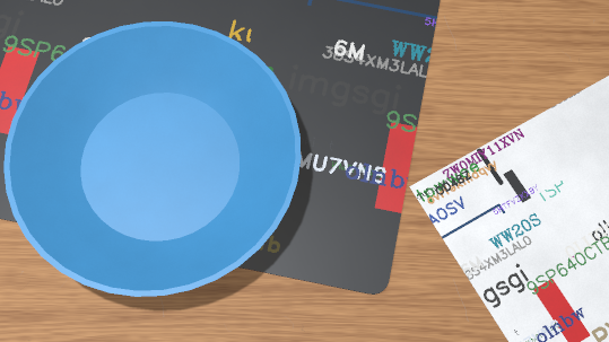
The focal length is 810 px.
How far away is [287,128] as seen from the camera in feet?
1.46

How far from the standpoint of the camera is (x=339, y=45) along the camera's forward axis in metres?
0.49

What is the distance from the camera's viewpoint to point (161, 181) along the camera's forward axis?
45.4 cm

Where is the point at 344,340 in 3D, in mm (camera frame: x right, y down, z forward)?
(21, 90, 429)

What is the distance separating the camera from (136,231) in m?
0.44

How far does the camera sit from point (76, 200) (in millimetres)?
447

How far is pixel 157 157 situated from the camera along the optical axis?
45.8 centimetres

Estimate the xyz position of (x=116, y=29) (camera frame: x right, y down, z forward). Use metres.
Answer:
(-0.105, -0.079, 0.461)

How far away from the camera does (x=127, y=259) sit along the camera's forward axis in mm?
432

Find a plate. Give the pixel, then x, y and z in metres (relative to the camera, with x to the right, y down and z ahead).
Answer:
(151, 158), at (-0.085, -0.007, 0.458)

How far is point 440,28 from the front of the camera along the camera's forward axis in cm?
49.1
